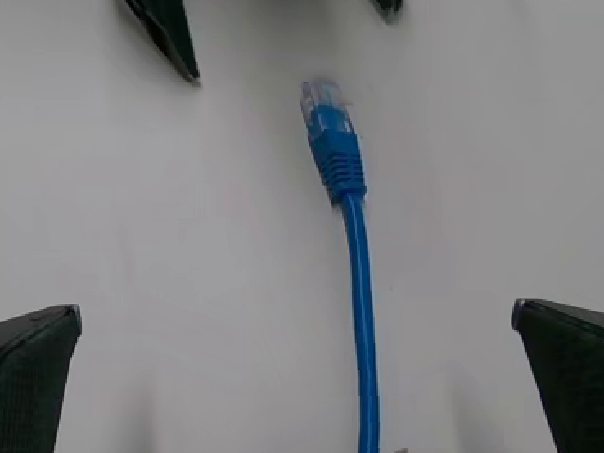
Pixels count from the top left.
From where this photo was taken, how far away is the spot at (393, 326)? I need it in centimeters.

approximately 16.7cm

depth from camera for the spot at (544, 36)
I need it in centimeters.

approximately 23.8cm

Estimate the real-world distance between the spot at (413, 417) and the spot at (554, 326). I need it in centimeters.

approximately 6.9cm

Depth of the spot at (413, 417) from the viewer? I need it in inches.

approximately 6.1in

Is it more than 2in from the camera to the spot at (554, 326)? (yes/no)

yes

